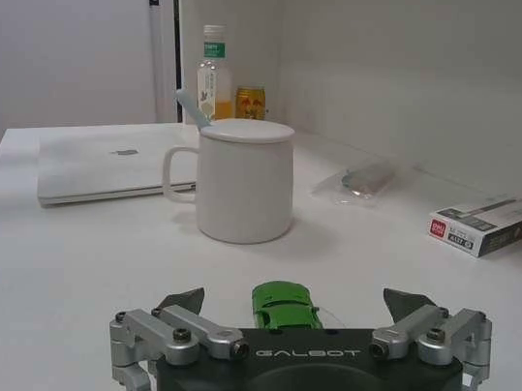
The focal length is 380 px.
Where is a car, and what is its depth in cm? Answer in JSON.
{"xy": [286, 306], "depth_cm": 21.8}
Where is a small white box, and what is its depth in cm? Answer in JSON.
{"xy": [489, 225], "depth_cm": 34.8}
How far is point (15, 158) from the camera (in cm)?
54.4
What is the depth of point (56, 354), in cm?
20.3
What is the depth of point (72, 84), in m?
2.025
